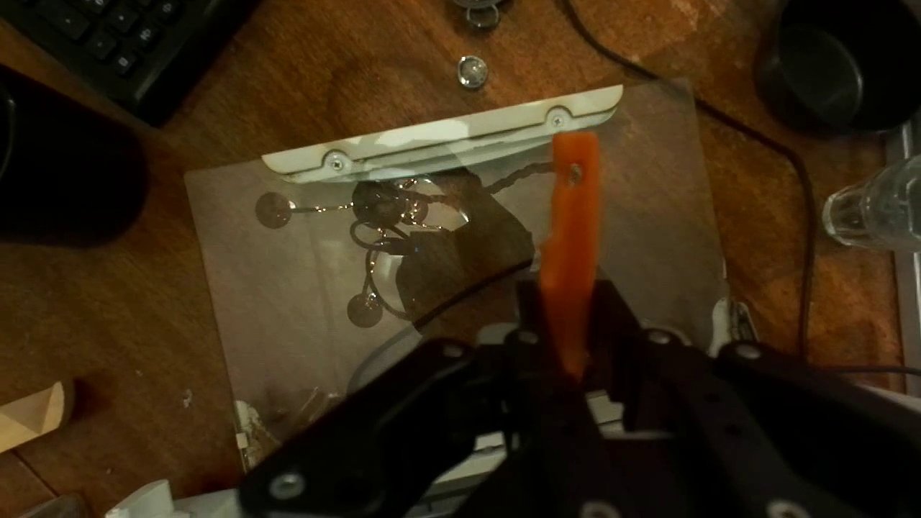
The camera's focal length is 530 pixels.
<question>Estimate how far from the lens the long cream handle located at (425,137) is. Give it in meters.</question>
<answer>roughly 0.279 m</answer>
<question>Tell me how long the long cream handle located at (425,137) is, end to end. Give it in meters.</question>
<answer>roughly 0.182 m</answer>
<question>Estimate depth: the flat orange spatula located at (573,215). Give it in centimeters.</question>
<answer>roughly 14.7 cm</answer>
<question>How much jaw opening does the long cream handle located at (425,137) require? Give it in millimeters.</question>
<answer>roughly 27 mm</answer>
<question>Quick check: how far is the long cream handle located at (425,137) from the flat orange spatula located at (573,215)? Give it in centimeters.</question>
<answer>roughly 15.0 cm</answer>
